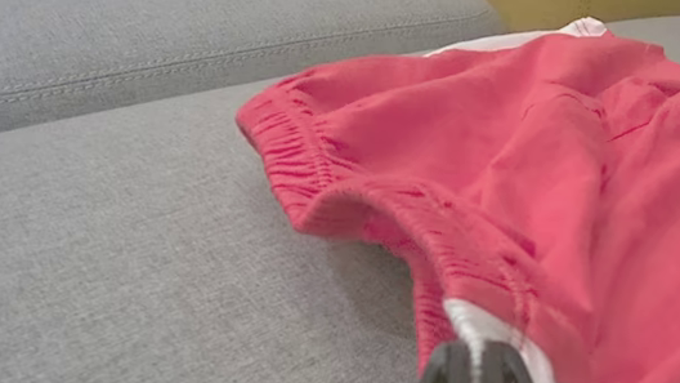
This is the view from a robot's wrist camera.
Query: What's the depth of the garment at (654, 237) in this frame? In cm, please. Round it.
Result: 21 cm
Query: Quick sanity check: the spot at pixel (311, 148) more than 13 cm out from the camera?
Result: Yes
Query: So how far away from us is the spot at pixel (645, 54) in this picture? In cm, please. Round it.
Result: 32 cm
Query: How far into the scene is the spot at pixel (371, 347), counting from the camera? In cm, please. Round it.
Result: 18 cm
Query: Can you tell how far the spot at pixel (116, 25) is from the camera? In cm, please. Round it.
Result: 52 cm
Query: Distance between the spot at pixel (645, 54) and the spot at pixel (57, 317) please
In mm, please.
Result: 292 mm
